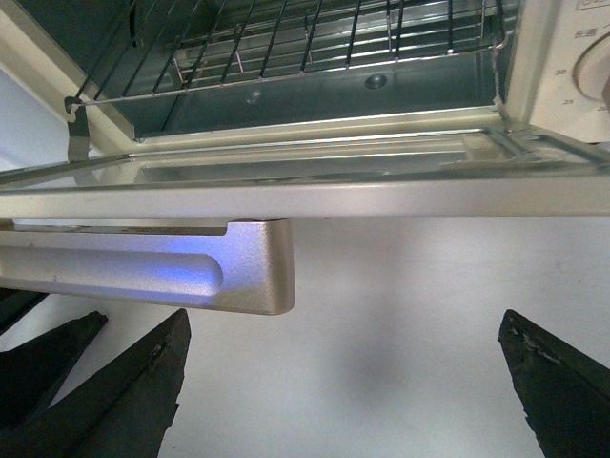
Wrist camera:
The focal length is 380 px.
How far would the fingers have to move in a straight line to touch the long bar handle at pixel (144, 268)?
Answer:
7 centimetres.
